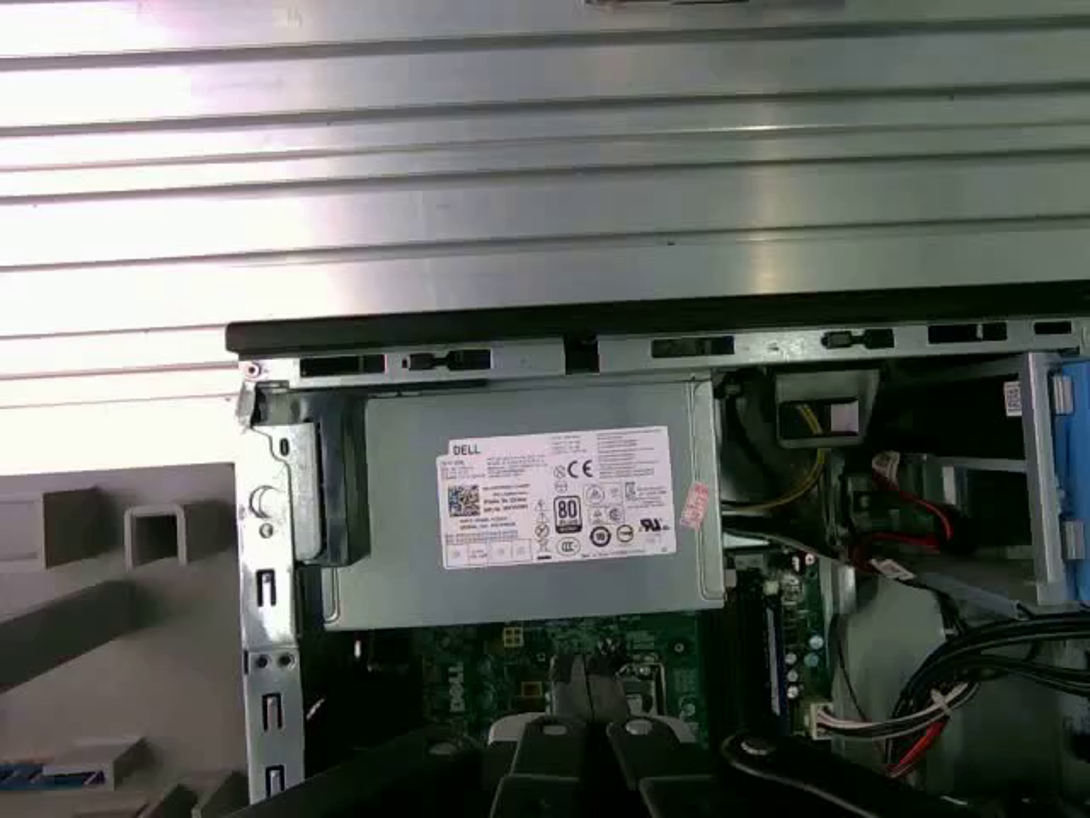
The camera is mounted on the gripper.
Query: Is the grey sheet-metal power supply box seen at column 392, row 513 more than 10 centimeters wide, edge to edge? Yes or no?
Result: No.
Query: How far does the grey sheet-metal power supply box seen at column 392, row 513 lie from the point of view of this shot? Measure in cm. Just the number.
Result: 22.3
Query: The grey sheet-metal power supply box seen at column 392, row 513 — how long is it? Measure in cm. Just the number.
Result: 11.6
